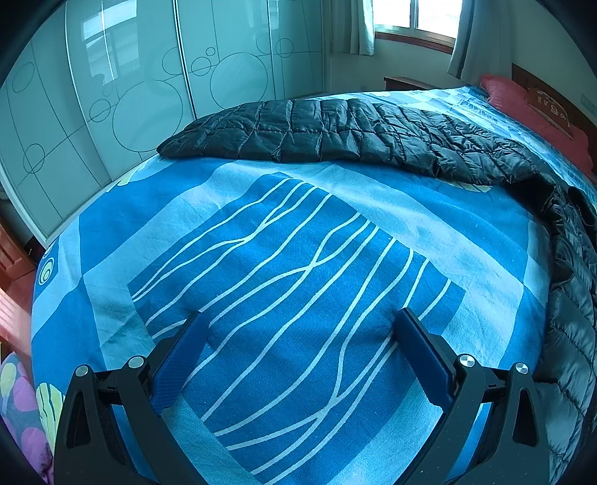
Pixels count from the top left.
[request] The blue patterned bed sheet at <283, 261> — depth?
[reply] About 12.9cm from the camera.
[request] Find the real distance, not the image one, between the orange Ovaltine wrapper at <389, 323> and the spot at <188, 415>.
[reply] I can't find the orange Ovaltine wrapper in this picture.
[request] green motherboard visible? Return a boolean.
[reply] False
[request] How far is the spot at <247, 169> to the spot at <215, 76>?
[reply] Straight line: 169.4cm.
